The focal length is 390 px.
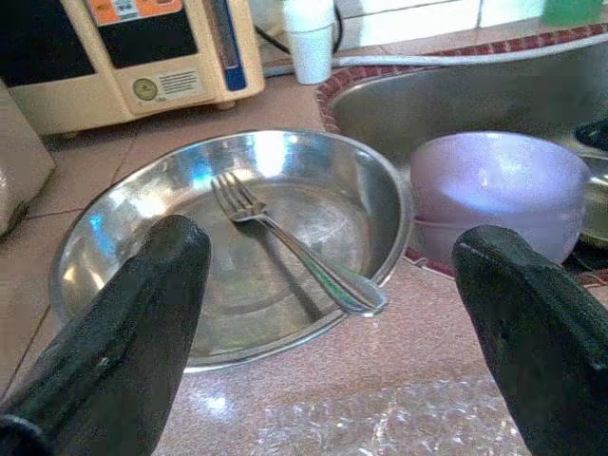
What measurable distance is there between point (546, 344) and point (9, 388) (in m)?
0.218

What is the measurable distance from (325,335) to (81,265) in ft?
0.421

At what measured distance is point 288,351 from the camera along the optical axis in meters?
0.172

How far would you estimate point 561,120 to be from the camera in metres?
0.470

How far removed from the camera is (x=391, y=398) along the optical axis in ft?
0.494

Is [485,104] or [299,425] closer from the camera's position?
[299,425]

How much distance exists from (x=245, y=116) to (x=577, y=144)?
1.340 feet

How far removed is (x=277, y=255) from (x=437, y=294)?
0.089m

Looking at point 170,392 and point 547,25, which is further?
point 547,25

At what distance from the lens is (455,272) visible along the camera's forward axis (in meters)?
0.101

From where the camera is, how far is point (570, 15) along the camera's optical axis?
0.450 m

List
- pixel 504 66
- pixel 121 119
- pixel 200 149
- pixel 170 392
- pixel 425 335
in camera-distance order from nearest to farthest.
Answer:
pixel 170 392
pixel 425 335
pixel 200 149
pixel 121 119
pixel 504 66

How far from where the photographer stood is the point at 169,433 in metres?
0.151

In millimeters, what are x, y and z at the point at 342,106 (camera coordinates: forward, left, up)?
(400, -37, 127)

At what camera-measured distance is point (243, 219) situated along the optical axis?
9.58 inches

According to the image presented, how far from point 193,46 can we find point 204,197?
5.47 inches

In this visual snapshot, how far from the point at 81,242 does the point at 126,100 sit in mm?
177

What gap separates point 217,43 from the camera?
31.4 centimetres

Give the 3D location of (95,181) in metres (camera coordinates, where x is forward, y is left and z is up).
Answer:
(0.303, 0.169, 0.037)

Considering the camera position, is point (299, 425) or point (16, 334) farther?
point (16, 334)

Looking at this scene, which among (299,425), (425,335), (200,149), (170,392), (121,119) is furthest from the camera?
(121,119)

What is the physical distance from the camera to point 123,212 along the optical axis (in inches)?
9.25

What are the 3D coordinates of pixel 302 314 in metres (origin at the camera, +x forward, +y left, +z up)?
(0.187, 0.002, -0.043)
